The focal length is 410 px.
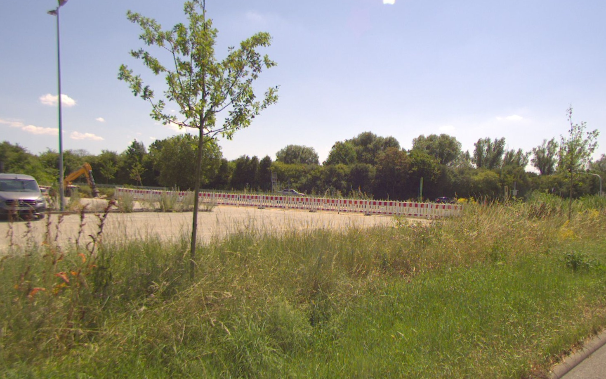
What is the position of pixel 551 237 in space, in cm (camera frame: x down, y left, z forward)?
(104, -564, 915)

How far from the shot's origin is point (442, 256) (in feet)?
21.8

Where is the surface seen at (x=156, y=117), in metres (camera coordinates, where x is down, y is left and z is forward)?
(-0.87, 1.83, 5.21)

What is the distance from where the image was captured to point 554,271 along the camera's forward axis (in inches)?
261

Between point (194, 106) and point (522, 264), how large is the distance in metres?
5.85

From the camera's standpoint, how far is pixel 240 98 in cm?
549

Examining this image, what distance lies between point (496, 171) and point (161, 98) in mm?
79111

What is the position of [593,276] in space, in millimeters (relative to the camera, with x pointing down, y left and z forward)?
(1418, -4902, 6760)

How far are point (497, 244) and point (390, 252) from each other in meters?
2.02

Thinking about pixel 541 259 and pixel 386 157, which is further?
pixel 386 157

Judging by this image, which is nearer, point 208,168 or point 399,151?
point 208,168

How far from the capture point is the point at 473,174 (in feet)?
243

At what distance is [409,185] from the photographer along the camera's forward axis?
76.8 meters

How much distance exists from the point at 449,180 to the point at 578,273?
239 ft

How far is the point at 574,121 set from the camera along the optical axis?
15265mm

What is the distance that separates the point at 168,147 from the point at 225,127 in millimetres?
46451

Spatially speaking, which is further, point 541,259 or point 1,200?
point 1,200

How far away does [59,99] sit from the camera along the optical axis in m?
21.5

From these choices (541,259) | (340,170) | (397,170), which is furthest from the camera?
(340,170)

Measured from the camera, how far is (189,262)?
21.6 ft

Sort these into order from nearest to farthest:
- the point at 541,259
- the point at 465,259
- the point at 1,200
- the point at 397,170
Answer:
1. the point at 465,259
2. the point at 541,259
3. the point at 1,200
4. the point at 397,170

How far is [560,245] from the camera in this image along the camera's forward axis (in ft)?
30.0

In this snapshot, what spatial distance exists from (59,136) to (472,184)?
229 ft
